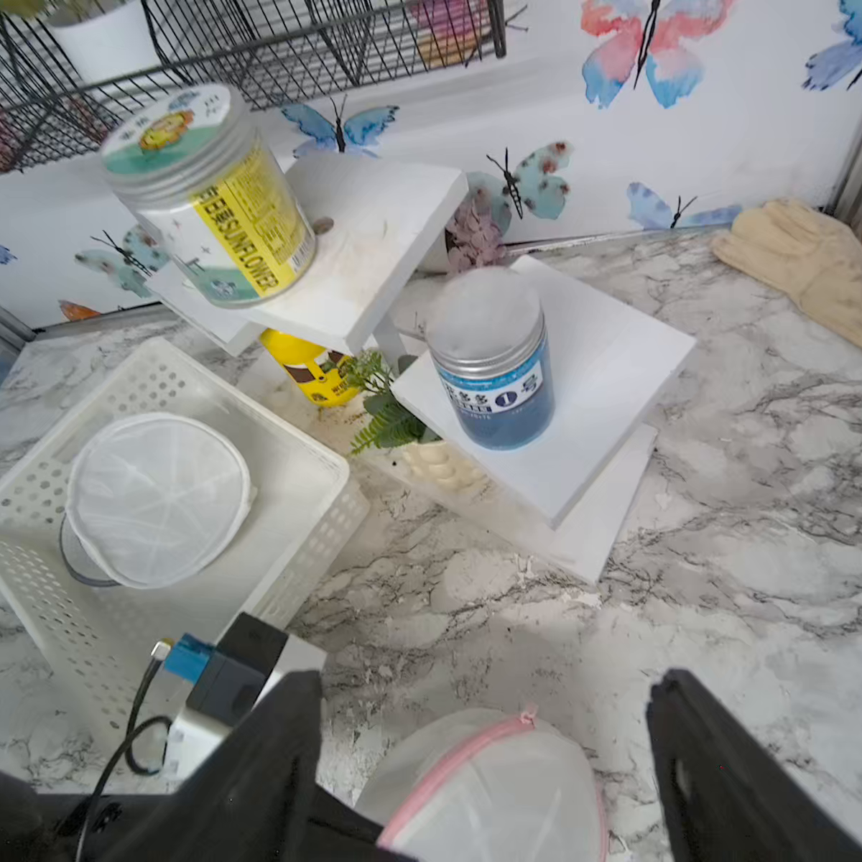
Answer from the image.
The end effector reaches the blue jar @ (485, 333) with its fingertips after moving 5 mm right, 20 mm up and 173 mm forward.
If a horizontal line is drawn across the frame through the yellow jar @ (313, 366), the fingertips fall below it.
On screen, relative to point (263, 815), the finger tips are higher.
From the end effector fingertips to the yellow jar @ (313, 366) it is 428 mm.
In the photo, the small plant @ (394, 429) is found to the left of the gripper.
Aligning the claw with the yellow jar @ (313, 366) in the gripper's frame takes 162 mm left and 75 mm down.
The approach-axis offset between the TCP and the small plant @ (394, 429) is 269 mm.
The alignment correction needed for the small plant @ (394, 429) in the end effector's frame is 63 mm left and 79 mm down.
